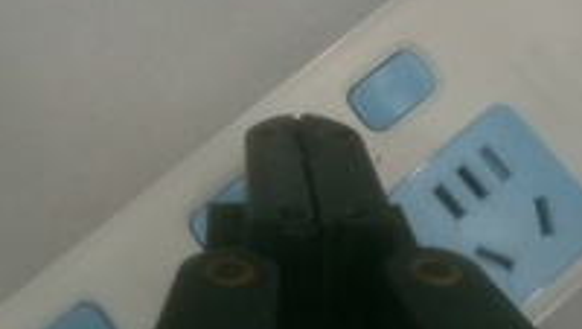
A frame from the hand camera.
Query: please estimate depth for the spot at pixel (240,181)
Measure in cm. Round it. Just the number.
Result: 13
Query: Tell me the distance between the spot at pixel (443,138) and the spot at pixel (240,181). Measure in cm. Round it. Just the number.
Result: 4
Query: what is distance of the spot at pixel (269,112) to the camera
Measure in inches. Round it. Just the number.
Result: 5
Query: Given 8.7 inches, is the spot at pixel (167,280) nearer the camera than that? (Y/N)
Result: Y
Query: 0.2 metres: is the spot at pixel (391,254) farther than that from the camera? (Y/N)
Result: N
